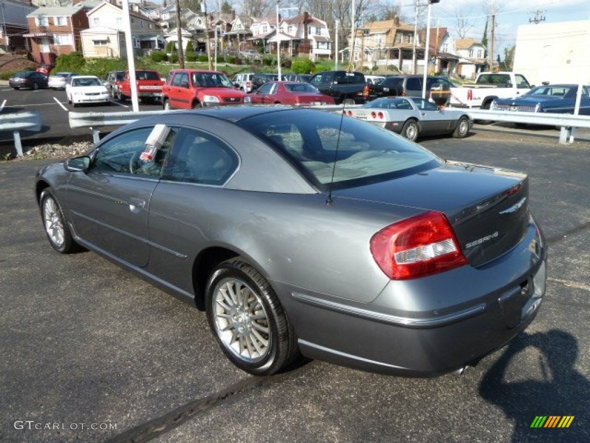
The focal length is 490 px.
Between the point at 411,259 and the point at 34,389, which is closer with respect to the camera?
the point at 411,259

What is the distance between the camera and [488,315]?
2.38 meters

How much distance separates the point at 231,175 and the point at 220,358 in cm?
117

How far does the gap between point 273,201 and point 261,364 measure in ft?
3.12

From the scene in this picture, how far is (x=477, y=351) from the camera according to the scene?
2.41 metres

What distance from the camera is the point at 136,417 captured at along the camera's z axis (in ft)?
8.49

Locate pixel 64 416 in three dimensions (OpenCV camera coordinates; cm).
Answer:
(-122, 103, 260)

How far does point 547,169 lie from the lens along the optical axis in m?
9.61

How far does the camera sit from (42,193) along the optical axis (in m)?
5.04

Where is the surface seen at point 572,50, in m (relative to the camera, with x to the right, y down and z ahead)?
(25.26, -15.55, 45.00)

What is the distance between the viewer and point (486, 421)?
251 cm

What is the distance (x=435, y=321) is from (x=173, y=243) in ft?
5.91

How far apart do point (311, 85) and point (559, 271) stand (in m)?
16.3

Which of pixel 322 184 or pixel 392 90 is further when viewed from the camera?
pixel 392 90

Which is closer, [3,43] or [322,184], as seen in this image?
[322,184]

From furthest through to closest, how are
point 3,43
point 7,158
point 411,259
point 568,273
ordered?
point 3,43, point 7,158, point 568,273, point 411,259

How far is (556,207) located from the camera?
262 inches

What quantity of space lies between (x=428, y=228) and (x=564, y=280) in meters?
2.62

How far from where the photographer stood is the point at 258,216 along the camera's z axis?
107 inches

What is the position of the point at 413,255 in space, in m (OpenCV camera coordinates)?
(0.55, 0.16, 2.28)

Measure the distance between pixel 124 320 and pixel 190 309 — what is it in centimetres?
48

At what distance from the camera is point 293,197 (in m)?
2.68

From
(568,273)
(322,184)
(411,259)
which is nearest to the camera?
(411,259)
